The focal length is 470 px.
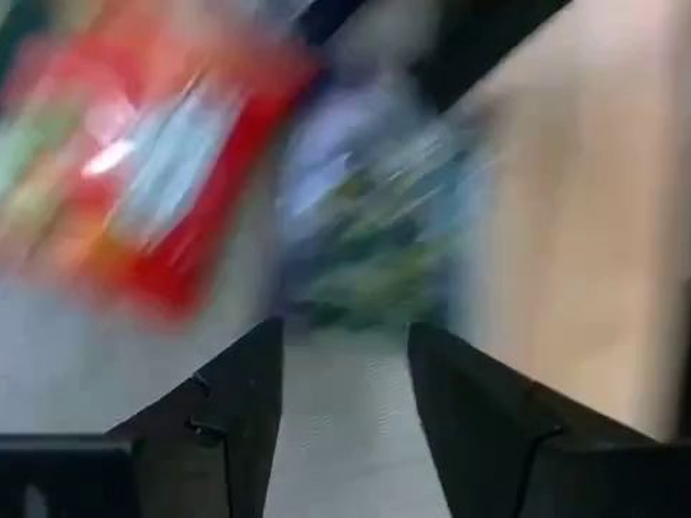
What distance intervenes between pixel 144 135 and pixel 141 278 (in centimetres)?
3.1

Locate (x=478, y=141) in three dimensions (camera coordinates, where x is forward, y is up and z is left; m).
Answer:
(0.152, 0.037, -0.042)

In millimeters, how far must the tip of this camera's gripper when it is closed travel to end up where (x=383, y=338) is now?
22

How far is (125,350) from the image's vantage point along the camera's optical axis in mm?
96

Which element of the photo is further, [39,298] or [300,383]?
[300,383]

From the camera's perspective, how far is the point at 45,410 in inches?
3.47

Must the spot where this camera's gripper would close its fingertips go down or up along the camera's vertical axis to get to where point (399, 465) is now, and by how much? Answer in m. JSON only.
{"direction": "down", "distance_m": 0.037}

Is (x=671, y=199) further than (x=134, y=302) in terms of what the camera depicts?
Yes

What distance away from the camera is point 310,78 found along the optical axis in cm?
12.1

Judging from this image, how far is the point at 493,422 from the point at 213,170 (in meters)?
0.077

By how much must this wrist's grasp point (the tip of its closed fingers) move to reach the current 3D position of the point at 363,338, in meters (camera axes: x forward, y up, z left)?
(0.017, -0.001, -0.002)

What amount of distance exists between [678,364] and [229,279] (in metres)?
0.201

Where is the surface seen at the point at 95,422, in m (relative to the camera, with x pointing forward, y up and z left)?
(0.093, -0.034, 0.052)

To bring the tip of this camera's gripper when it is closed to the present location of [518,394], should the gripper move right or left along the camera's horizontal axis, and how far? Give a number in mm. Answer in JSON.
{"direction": "right", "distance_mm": 24}

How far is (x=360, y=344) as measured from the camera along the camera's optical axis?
0.414ft

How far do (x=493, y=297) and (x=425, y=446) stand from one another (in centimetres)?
5.2

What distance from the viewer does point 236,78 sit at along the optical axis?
108 mm

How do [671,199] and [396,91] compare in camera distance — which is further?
[671,199]

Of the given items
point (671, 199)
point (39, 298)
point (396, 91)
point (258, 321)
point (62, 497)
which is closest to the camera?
point (62, 497)

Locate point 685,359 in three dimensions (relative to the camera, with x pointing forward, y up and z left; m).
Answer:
(0.211, -0.044, -0.148)

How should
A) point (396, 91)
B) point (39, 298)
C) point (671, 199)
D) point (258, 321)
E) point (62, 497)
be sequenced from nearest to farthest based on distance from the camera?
point (62, 497), point (39, 298), point (258, 321), point (396, 91), point (671, 199)

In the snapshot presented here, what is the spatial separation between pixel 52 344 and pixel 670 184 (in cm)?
23.9

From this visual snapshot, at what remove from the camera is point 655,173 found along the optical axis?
205mm

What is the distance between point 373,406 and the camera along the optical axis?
127 millimetres

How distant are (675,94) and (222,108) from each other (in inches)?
8.29

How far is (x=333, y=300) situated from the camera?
0.402 ft

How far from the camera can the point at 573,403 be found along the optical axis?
2.78 inches
